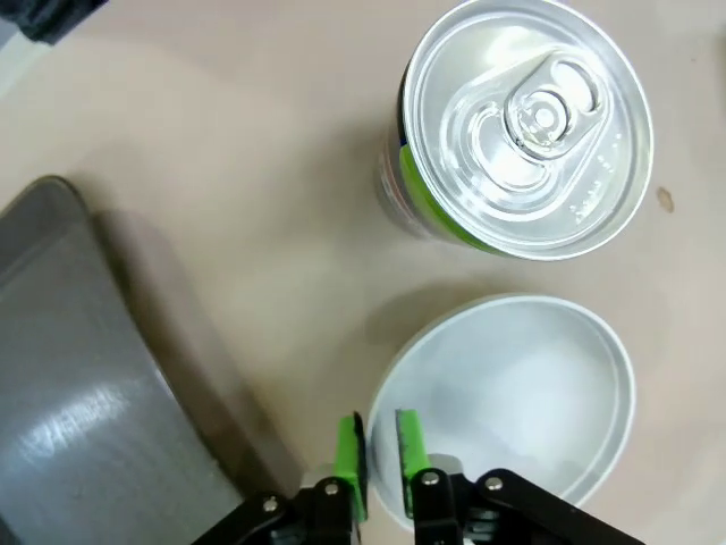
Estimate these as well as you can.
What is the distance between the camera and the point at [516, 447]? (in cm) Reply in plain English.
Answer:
15.9 cm.
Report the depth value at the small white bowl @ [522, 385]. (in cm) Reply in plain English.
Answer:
Looks like 15.5 cm.
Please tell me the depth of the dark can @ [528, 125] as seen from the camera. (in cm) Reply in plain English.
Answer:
It's about 6.3 cm away.
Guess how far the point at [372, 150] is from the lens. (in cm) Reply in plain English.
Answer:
Roughly 17.3 cm.
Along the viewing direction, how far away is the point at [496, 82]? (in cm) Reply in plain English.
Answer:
Its depth is about 6.2 cm.
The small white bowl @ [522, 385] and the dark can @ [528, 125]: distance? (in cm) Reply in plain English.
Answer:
About 12.2 cm, straight-line.
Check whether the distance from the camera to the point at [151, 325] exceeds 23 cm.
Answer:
No
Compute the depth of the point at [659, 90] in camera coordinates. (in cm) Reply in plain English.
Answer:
Looks like 16.8 cm.
